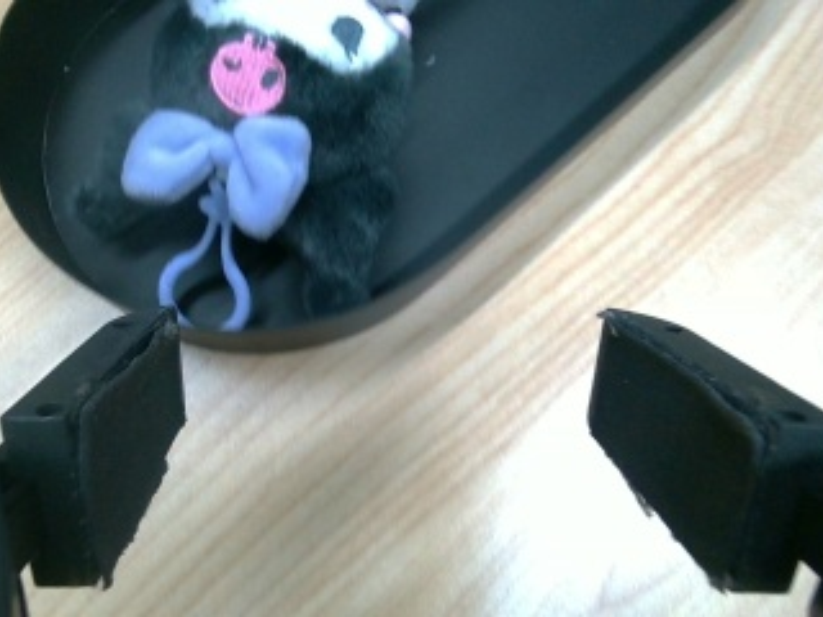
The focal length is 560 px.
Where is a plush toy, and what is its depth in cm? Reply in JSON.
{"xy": [268, 132], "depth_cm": 13.3}
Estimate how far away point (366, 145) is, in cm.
14.2
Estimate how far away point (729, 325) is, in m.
0.167
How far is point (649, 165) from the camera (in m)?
0.182
